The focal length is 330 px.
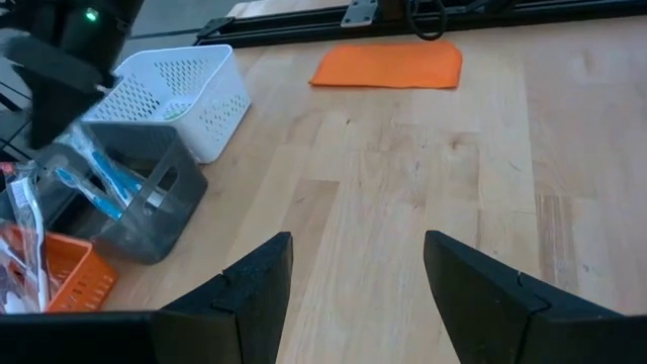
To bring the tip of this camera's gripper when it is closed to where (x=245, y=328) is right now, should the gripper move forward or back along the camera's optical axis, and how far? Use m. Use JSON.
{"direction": "back", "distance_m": 0.046}

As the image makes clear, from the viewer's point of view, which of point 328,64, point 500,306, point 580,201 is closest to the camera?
point 500,306

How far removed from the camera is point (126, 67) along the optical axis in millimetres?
481

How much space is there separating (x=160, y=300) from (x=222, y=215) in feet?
0.34

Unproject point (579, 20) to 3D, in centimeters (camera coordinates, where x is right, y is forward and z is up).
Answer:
(32.7, 41.8, 21.2)

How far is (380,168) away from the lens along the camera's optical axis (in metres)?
0.35

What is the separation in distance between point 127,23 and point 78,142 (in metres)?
0.18

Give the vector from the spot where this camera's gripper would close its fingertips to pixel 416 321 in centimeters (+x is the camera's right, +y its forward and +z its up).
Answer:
(6.0, 14.6, -8.7)

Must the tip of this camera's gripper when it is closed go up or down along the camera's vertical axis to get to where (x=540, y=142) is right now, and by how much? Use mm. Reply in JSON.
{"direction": "up", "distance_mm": 63}

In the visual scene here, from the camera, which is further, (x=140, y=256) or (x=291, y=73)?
(x=291, y=73)

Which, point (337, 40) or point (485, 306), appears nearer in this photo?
point (485, 306)

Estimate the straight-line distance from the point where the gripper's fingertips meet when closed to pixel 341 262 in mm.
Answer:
198

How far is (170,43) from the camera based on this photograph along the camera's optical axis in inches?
112.33

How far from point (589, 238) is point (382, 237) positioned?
0.17m

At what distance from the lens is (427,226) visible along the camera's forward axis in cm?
30.1

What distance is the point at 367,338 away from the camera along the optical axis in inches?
10.11

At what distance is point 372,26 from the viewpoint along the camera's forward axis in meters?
0.50

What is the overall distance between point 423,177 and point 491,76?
0.573 feet

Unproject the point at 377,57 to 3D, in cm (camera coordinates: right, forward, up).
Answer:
(7.5, 47.5, 18.7)

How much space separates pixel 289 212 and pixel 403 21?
344 mm

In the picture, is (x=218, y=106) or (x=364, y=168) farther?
(x=218, y=106)

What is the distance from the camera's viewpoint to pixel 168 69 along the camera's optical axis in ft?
1.64

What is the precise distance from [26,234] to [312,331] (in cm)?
31.1

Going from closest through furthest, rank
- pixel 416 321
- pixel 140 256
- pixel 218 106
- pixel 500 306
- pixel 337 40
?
pixel 500 306 < pixel 416 321 < pixel 140 256 < pixel 218 106 < pixel 337 40

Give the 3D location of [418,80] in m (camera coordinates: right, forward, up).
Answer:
(0.119, 0.423, 0.136)

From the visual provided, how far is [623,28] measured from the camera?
0.39 metres

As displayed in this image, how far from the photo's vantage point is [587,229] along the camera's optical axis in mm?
264
